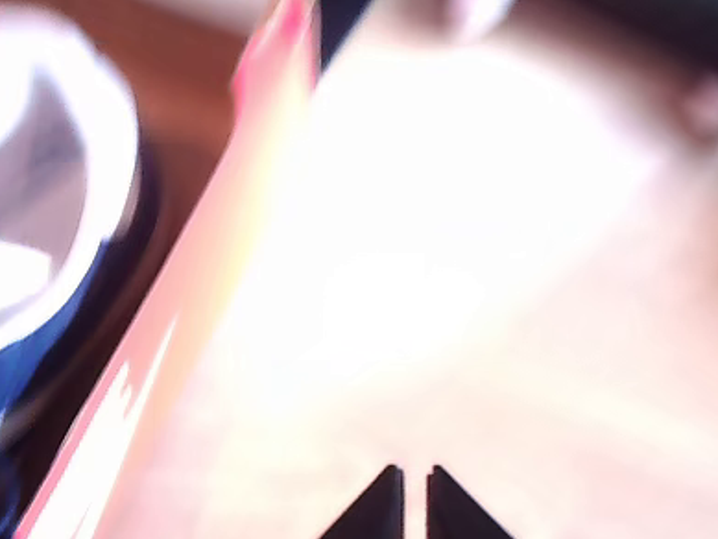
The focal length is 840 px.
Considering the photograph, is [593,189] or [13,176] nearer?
[13,176]

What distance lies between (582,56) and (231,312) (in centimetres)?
21.5

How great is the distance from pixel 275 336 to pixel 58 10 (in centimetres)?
16.1

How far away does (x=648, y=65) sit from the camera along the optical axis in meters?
0.418

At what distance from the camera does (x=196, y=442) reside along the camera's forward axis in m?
0.330

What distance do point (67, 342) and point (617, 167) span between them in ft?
0.833

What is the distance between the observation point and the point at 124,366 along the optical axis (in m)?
0.255

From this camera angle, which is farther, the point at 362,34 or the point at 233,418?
the point at 362,34

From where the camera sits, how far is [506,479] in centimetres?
32.8

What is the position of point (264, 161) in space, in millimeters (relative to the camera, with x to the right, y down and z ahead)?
(-36, -42, 328)

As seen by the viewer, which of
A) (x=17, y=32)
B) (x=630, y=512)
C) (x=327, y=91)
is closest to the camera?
(x=17, y=32)

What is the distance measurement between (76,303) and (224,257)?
64 mm

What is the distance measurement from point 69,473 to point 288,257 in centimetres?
14.6

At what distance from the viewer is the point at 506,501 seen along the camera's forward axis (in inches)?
12.79

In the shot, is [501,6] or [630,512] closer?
[630,512]

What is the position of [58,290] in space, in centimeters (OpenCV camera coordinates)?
(-9.2, 0.7, 26.3)

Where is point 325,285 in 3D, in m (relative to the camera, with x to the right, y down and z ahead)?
(-0.014, 0.007, 0.360)

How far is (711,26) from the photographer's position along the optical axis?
26.6 centimetres

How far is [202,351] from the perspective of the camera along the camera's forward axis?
0.344m

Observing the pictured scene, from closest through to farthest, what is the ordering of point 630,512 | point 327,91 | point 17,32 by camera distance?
point 17,32, point 630,512, point 327,91

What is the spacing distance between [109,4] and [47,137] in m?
0.074

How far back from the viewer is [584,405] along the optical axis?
13.50 inches

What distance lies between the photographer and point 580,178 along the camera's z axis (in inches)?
15.30
